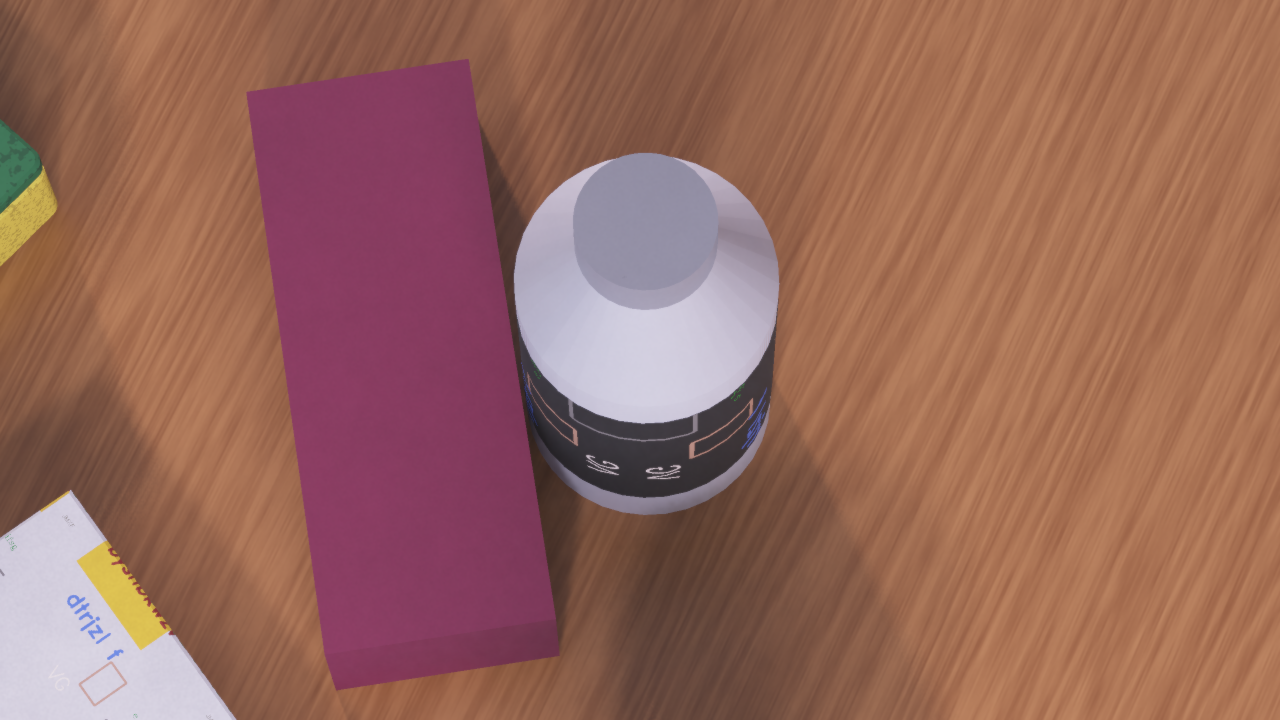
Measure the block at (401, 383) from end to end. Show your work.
Real size ≈ 13.9 cm
Edge pixels: (356, 75), (445, 673)
Size in the image = √((445 − 356)² + (673 − 75)²) = 605 px
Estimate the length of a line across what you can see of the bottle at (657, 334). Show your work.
Real size ≈ 5.5 cm
Edge pixels: (518, 334), (775, 334)
Size in the image = 775 − 518 = 257 px
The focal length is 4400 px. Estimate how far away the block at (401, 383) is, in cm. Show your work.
Distance from the camera = focal length × real size ÷ size in the image = 4400 × 13.9 ÷ 605 = 101.1 cm
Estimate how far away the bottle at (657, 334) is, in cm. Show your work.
Distance from the camera = focal length × real size ÷ size in the image = 4400 × 5.5 ÷ 257 = 94.2 cm
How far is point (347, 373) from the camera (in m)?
0.99
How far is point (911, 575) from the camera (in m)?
1.01
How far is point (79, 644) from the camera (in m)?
0.97
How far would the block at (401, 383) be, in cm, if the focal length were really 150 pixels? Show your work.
Distance from the camera = focal length × real size ÷ size in the image = 150 × 13.9 ÷ 605 = 3.4 cm
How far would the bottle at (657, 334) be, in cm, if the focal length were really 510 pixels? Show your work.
Distance from the camera = focal length × real size ÷ size in the image = 510 × 5.5 ÷ 257 = 10.9 cm
